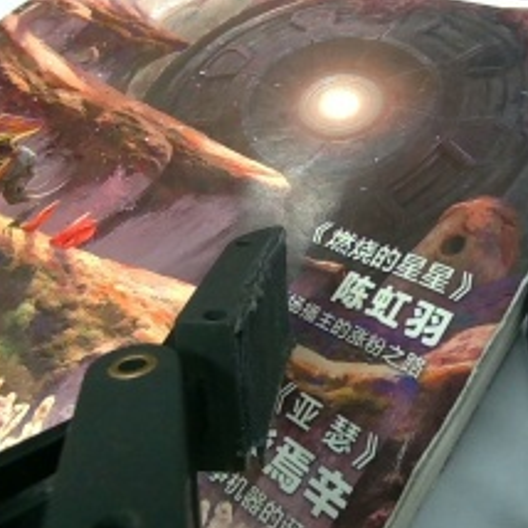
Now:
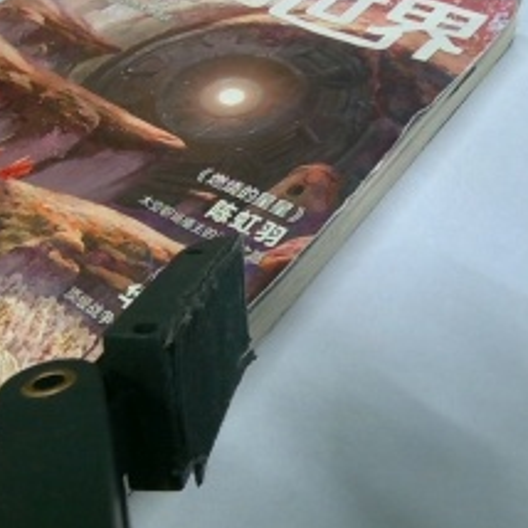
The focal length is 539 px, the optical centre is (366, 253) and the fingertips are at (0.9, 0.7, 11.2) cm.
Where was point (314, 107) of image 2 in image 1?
[458, 109]
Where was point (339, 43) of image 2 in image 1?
[474, 7]
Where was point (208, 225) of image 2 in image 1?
[338, 315]
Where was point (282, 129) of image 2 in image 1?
[419, 150]
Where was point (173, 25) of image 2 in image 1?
[250, 3]
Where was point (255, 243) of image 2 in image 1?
[407, 339]
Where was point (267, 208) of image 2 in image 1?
[417, 279]
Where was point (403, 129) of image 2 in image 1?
out of view
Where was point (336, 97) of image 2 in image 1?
[487, 90]
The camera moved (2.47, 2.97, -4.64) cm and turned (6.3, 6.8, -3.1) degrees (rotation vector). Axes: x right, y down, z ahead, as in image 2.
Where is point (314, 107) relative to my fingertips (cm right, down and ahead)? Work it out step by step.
Match in image 1: (458, 109)
Lens distortion: small
Corrected for the turn = (458, 109) rotated by (-6.3, -6.8, 3.1) degrees = (398, 176)
Disparity in x = 398 - 314 = 84 px
Pixels from centre = 398 - 366 = 32 px
Depth = (focal length · move right - pixels from centre · move ahead) / disparity = (539 · 2.47 - 32 · (-4.64)) / 84 = (1331.33 - (-148.48)) / 84 = 1479.81 / 84 = 17.6 cm
Right of the camera = (x - centre x) · depth / focal length = (314 - 366) · 17.6 / 539 = -1.7 cm
Down from the camera = (y - centre y) · depth / focal length = (107 - 253) · 17.6 / 539 = -4.8 cm
Offset = (right, down, depth) - fingertips = (-1.7, -4.8, 17.6) - (0.9, 0.7, 11.2) = (-2.6, -5.5, 6.4) cm
If I closed now, would that point be between the fingertips? no
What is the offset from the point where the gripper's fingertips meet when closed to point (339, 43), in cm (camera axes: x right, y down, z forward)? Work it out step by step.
Match in image 1: (474, 7)
Lens distortion: small
Corrected for the turn = (474, 7) rotated by (-6.3, -6.8, 3.1) degrees = (416, 83)
Disparity in x = 416 - 339 = 77 px
Pixels from centre = 416 - 366 = 50 px
Depth = (focal length · move right - pixels from centre · move ahead) / disparity = (539 · 2.47 - 50 · (-4.64)) / 77 = (1331.33 - (-232)) / 77 = 1563.33 / 77 = 20.3 cm
Right of the camera = (x - centre x) · depth / focal length = (339 - 366) · 20.3 / 539 = -1.0 cm
Down from the camera = (y - centre y) · depth / focal length = (43 - 253) · 20.3 / 539 = -7.9 cm
Offset = (right, down, depth) - fingertips = (-1.0, -7.9, 20.3) - (0.9, 0.7, 11.2) = (-1.9, -8.6, 9.1) cm
If I closed now, would that point be between the fingertips? no
